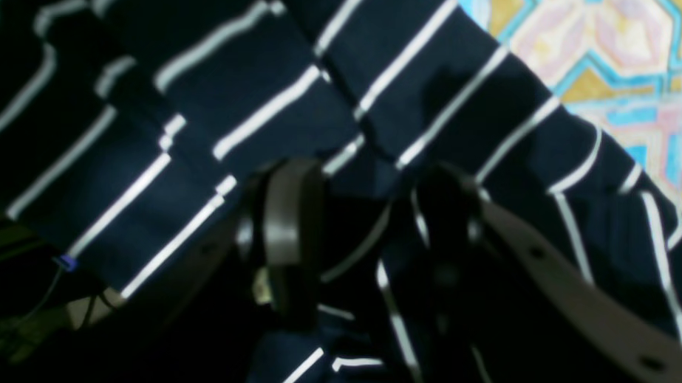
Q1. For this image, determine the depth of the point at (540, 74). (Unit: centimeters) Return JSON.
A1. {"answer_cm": 15.8}

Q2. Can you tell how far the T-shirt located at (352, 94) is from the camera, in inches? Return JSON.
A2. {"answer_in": 5.8}

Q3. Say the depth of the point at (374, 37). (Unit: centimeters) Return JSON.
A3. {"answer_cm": 15.0}

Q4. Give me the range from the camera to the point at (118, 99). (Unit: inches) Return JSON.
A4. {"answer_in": 6.3}

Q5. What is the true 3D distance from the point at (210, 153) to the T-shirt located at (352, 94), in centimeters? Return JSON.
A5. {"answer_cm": 5.9}

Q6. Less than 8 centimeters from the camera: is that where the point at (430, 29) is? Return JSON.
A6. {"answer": false}

